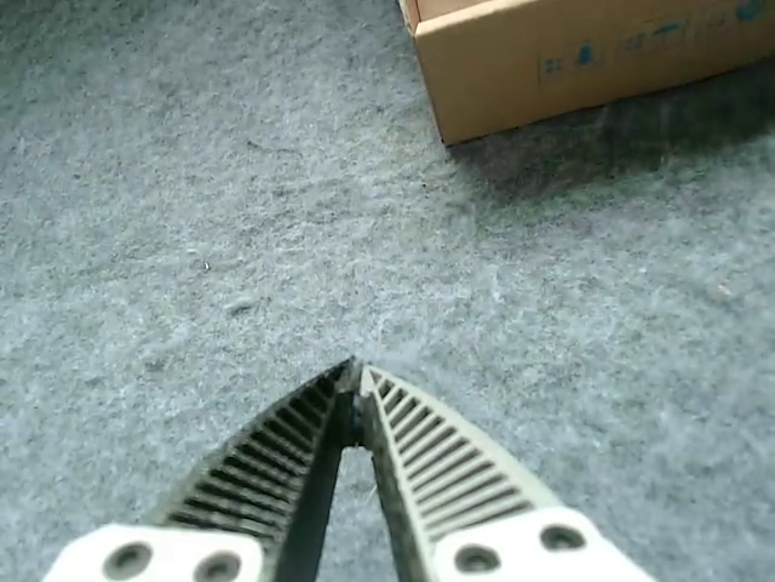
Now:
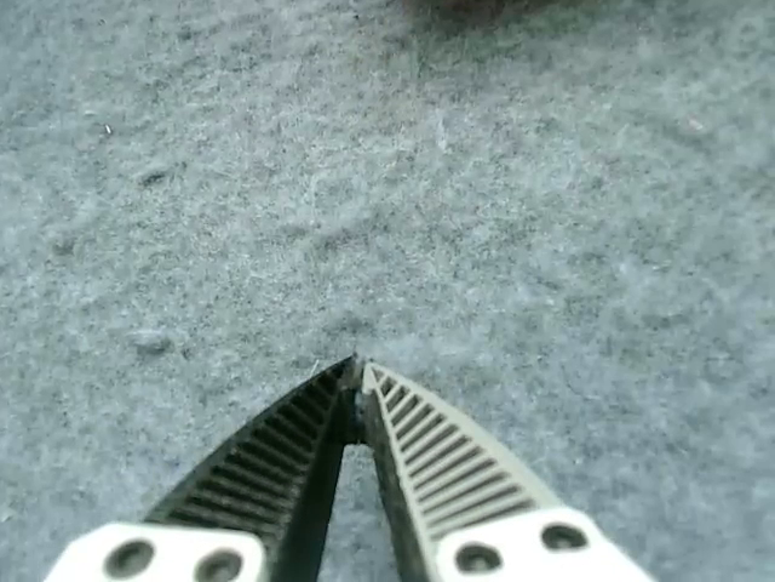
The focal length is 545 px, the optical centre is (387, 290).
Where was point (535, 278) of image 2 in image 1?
[582, 420]
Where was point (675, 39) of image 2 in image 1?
[700, 216]
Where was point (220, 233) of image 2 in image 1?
[295, 361]
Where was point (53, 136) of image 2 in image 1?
[159, 269]
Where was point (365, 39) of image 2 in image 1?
[430, 203]
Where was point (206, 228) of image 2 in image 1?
[283, 355]
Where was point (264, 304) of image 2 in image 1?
hidden
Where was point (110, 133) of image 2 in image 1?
[208, 269]
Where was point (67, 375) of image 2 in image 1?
[144, 483]
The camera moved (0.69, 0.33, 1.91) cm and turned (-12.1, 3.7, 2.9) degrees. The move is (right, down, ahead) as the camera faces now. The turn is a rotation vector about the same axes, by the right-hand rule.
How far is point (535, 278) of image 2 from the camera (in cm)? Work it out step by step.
Match in image 1: (582, 420)
Lens distortion: small
With the camera's turn undone = (582, 420) rotated by (12.1, -3.7, -2.9) degrees = (542, 292)
Shift in y = 292 - 278 = 14 px
Pixels from centre = 292 - 290 = 2 px
Depth = (focal length * move down - pixels from centre * move ahead) / shift = (545 * 0.33 - 2 * 1.91) / 14 = (179.85 - 3.82) / 14 = 176.03 / 14 = 12.6 cm
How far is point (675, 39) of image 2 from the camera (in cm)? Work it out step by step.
Match in image 1: (700, 216)
Lens distortion: small
With the camera's turn undone = (700, 216) rotated by (12.1, -3.7, -2.9) degrees = (663, 83)
Shift in y = 83 - 39 = 44 px
Pixels from centre = 83 - 290 = -207 px
Depth = (focal length * move down - pixels from centre * move ahead) / shift = (545 * 0.33 - (-207) * 1.91) / 44 = (179.85 - (-395.37)) / 44 = 575.22 / 44 = 13.1 cm
